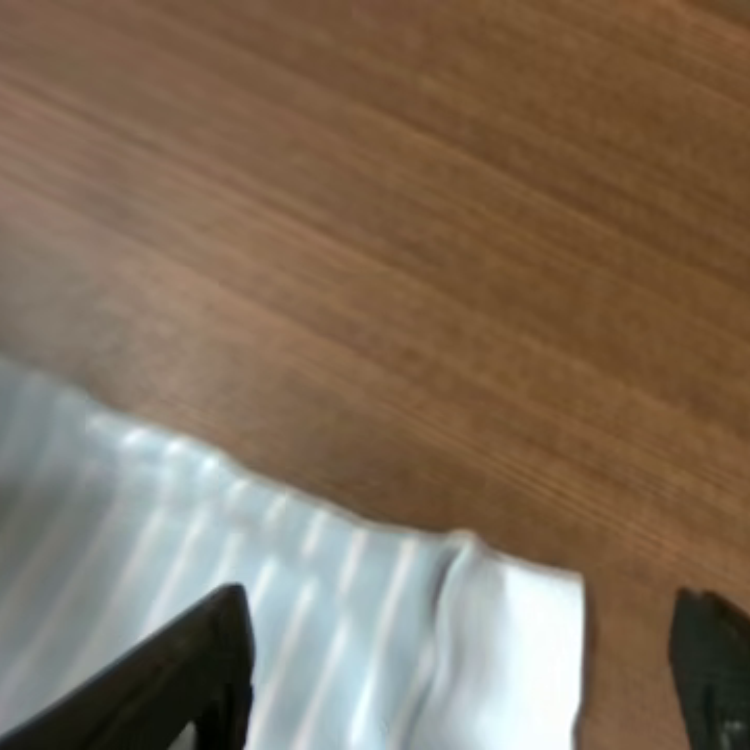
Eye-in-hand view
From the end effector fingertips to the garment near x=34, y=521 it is 11 cm.
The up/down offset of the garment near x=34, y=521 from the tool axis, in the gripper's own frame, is 2 cm down.
